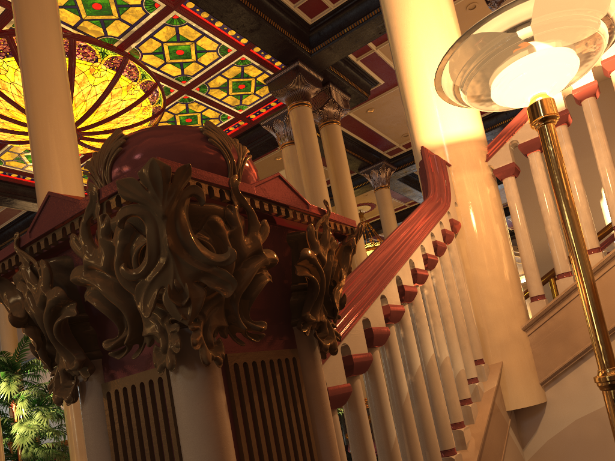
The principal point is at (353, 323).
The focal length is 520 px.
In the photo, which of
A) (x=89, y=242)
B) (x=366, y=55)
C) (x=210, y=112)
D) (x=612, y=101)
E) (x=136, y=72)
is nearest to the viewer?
(x=89, y=242)

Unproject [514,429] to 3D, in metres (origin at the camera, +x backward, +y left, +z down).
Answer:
(-2.31, -0.74, 0.47)

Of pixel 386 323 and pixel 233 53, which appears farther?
pixel 233 53

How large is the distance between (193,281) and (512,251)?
1973 millimetres

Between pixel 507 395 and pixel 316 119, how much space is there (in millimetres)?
7421

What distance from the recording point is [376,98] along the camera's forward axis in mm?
9591

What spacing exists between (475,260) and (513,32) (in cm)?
104

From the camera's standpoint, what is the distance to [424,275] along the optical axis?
1.79 m

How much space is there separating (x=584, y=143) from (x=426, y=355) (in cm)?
1129

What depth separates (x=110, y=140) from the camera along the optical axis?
0.84m

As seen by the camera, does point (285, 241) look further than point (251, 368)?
Yes

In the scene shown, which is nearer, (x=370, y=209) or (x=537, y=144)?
(x=537, y=144)

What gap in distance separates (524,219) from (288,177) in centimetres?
706

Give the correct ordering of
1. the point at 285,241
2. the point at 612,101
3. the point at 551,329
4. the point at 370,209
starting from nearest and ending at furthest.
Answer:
the point at 285,241, the point at 551,329, the point at 612,101, the point at 370,209

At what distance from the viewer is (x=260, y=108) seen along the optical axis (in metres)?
9.14

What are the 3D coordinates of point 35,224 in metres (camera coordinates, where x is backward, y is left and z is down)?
(-0.76, 0.46, -0.14)

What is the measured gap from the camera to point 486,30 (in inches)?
55.7

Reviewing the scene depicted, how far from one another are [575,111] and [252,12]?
7787mm

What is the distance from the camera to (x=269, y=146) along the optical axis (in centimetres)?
995

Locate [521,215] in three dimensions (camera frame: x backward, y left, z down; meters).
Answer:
(-2.35, -0.77, -0.49)

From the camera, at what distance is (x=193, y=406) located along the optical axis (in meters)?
0.71

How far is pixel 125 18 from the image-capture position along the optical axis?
653 cm

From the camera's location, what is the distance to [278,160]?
37.0ft
